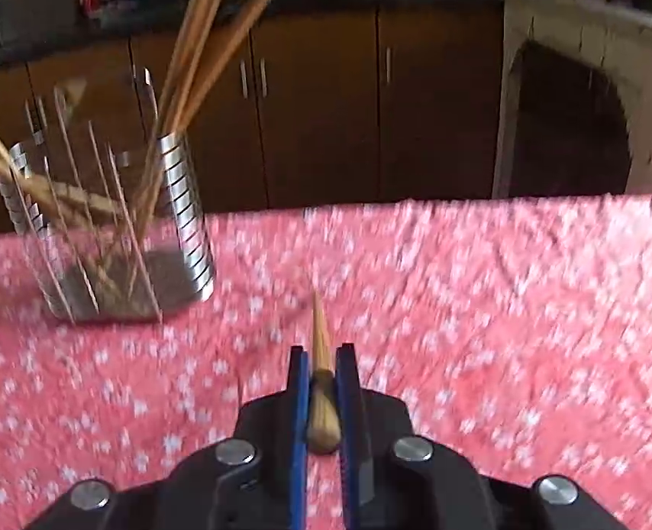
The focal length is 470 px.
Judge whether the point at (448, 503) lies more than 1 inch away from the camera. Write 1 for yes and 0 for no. 1
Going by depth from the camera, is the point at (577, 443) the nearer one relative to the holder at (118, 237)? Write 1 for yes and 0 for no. 1
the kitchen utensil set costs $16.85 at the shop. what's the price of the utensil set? $16.85
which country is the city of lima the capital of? peru
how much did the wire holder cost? can't tell from the photo
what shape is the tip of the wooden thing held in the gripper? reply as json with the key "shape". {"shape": "pointed"}
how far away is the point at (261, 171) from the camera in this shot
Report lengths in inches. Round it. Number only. 60
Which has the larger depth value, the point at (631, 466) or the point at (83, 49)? point at (83, 49)
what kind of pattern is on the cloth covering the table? it has a small pale floral print scattered all over it.
